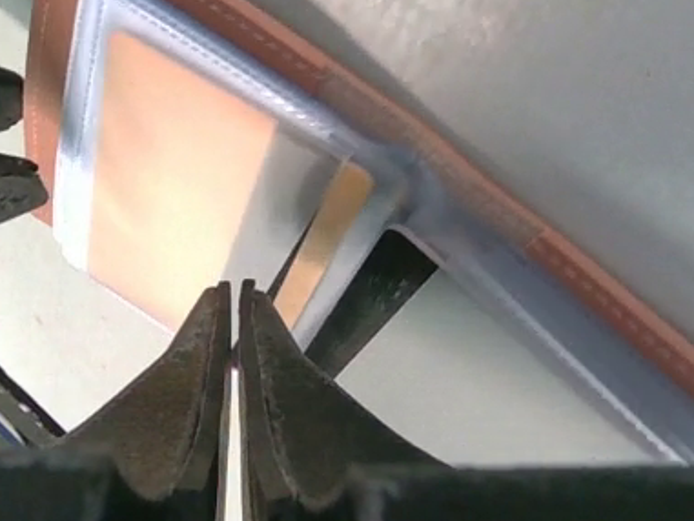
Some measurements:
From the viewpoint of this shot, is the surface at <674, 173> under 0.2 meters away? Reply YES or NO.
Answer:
YES
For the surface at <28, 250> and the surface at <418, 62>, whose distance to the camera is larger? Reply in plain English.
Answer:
The surface at <28, 250> is farther.
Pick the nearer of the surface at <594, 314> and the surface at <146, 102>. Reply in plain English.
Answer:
The surface at <594, 314> is nearer.
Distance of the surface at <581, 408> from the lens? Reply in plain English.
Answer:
0.149 meters, roughly.
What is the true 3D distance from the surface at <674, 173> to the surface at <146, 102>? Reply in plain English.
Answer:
Approximately 0.093 meters.
